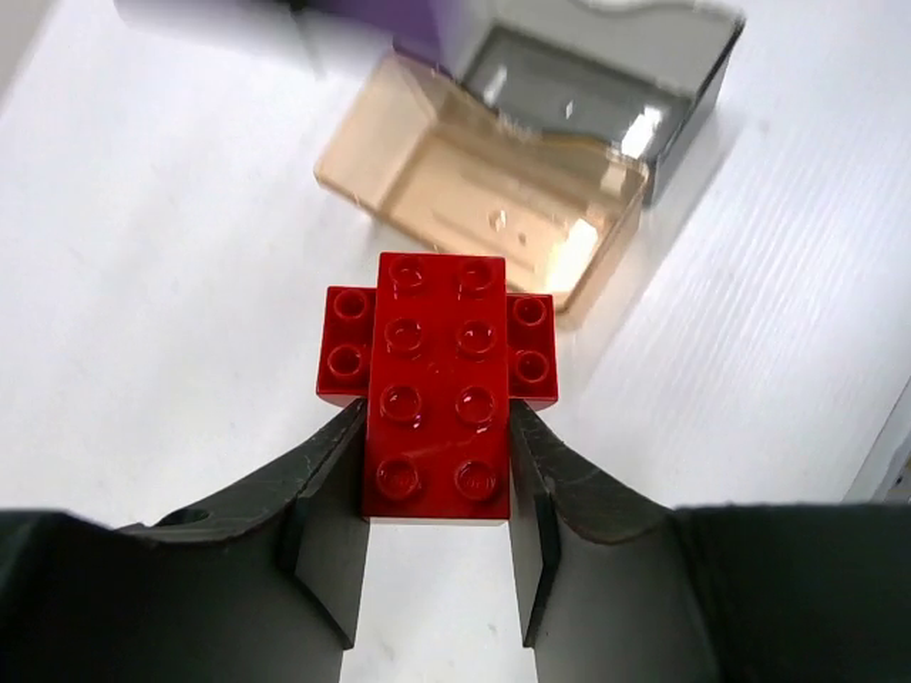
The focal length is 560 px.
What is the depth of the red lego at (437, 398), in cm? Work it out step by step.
True size ≈ 6.3 cm
Opposite edges: (437, 255), (437, 518)
Size in pixels = 518 - 255 = 263 px
Depth = focal length · true size / size in pixels = 560 · 6.3 / 263 = 13.4 cm
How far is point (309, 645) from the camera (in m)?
0.082
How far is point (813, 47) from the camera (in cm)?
30.1
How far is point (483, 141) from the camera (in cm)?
33.9
